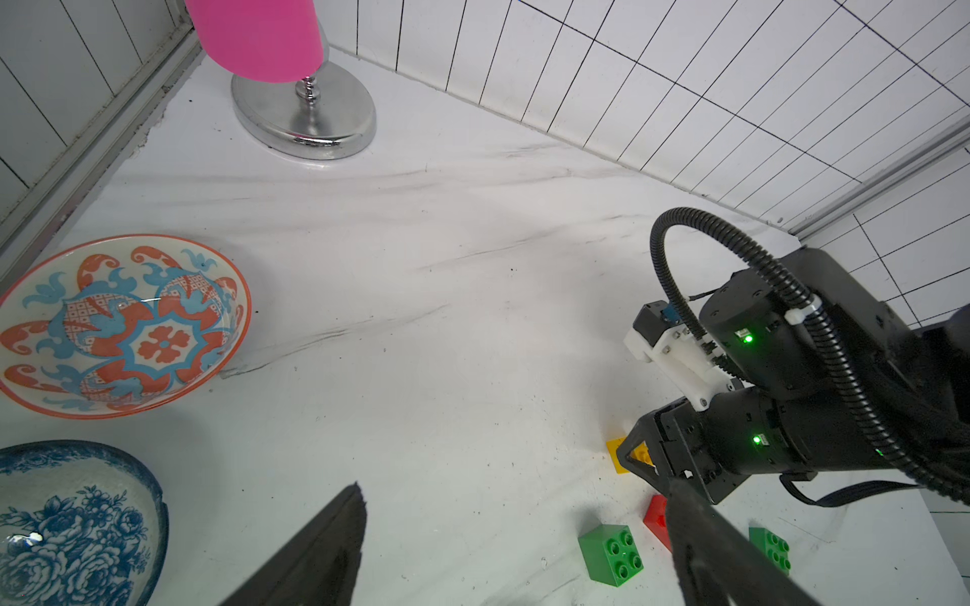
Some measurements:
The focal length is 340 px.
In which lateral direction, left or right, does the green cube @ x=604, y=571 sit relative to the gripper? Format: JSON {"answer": "right"}
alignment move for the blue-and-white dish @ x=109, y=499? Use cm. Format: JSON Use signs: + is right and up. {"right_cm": -23.7, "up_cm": -10.3}
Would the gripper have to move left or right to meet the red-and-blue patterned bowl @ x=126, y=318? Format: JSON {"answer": "left"}
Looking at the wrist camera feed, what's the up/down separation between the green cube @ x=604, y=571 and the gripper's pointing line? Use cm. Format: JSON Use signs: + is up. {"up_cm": -23.3}
